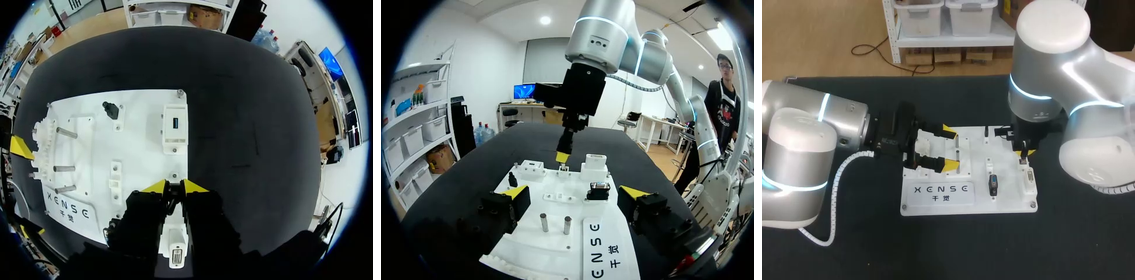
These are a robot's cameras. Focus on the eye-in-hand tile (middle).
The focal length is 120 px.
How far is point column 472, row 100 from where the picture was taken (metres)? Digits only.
1.484
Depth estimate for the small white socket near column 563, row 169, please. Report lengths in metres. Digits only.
0.279
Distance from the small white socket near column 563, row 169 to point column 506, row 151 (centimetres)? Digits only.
23.4
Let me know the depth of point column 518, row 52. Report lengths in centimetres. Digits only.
229.2
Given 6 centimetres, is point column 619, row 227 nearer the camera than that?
no
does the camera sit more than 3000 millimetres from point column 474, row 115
no
